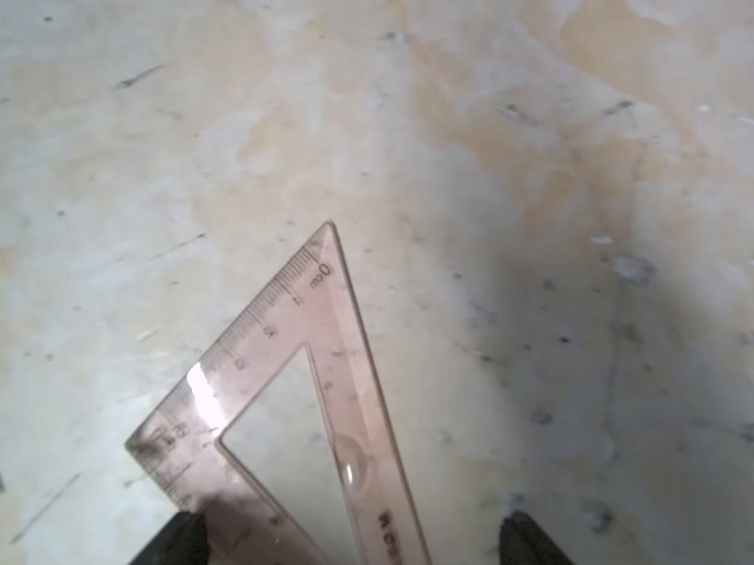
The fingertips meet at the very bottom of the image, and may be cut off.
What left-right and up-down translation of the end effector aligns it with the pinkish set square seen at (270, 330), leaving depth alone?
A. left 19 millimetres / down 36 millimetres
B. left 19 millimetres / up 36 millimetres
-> B
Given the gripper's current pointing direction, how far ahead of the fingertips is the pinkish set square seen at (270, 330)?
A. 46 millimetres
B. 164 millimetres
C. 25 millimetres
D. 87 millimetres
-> C
